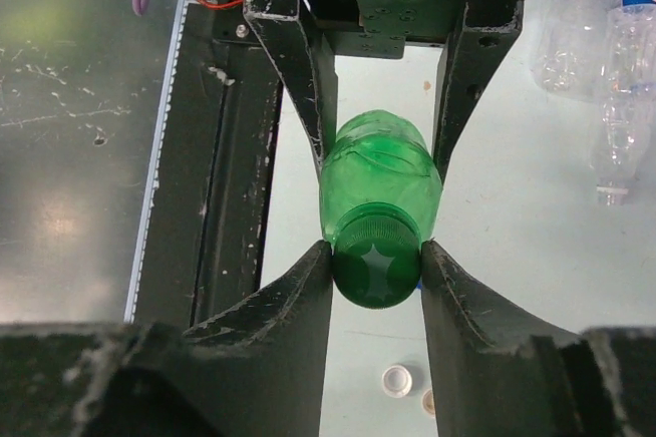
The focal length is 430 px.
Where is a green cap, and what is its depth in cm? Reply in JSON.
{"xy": [375, 249], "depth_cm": 13.6}
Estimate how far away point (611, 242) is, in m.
0.487
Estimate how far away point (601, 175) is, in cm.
48.3
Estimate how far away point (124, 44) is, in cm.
49.3
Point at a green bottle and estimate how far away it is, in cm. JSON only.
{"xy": [381, 181], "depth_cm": 17.5}
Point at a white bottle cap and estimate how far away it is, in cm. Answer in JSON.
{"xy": [396, 382], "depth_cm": 45.0}
